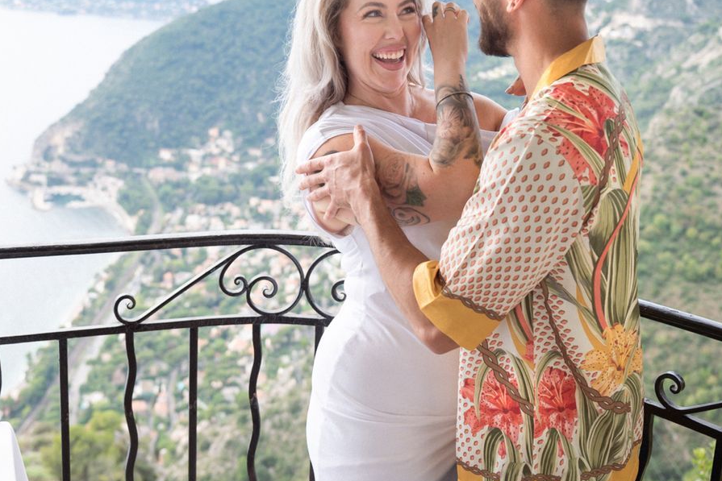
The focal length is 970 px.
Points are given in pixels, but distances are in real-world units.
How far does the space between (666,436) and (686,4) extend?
24.1 feet

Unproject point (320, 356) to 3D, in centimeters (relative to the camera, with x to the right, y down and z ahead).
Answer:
(-7, 21, 177)

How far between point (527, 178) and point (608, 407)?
402 millimetres

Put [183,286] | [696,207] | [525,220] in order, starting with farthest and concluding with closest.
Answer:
1. [696,207]
2. [183,286]
3. [525,220]

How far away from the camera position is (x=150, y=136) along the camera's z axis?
11152 mm

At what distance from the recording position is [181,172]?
36.8ft

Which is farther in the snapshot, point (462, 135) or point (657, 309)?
point (657, 309)

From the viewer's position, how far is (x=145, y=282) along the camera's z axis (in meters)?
13.3

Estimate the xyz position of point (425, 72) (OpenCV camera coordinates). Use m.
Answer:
(0.14, -0.37, 2.10)

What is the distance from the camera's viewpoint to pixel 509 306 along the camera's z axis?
4.54 feet

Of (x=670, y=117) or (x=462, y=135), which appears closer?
(x=462, y=135)

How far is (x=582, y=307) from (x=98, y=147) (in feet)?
35.8

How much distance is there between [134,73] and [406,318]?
1077 cm

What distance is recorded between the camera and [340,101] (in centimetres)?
184

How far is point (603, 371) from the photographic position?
1.47 m

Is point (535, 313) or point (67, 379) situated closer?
point (535, 313)

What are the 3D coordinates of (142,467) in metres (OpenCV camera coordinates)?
(-2.58, 2.67, 11.57)

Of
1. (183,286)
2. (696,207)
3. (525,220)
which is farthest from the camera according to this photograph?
(696,207)

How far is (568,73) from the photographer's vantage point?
1.39 metres

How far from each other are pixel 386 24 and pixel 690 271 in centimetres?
1222

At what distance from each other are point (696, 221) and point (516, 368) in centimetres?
1283

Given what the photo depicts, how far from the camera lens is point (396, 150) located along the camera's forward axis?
5.37 feet

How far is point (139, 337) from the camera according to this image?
1161cm
